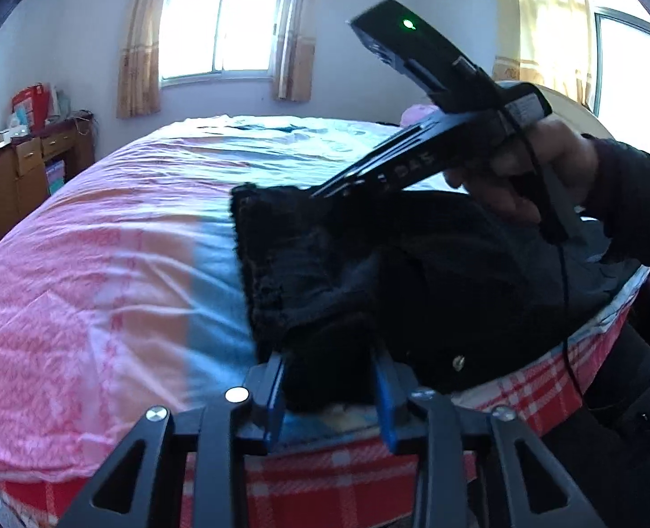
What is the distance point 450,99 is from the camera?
11.3cm

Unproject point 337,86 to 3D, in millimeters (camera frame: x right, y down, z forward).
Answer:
(105, -1578, 2077)

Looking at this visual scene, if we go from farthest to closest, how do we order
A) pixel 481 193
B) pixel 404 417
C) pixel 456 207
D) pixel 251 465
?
1. pixel 456 207
2. pixel 481 193
3. pixel 251 465
4. pixel 404 417

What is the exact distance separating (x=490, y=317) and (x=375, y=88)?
8.725 feet

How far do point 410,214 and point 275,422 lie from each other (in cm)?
16.6

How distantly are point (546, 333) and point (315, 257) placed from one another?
0.586 ft

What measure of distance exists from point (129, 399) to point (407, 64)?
21.8 cm

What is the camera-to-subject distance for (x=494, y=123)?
0.103 meters

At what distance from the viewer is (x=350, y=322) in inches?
4.36

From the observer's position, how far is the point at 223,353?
0.433ft

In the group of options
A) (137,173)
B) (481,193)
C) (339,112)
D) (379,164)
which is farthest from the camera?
(339,112)

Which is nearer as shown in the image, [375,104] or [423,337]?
[423,337]

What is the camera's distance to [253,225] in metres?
0.168

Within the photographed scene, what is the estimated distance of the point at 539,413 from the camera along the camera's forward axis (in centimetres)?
11.8

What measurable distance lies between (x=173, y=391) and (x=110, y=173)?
0.330 meters

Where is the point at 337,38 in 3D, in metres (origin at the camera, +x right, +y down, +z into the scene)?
(0.105, -1.983, 1.811)

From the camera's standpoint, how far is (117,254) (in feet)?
0.532

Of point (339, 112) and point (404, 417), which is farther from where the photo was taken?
point (339, 112)

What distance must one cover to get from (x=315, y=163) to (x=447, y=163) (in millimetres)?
341

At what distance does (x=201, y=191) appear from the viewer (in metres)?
0.270

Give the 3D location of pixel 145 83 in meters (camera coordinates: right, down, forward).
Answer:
(-1.396, -1.425, 1.445)

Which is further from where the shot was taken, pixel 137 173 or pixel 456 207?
pixel 137 173

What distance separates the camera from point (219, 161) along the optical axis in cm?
36.9
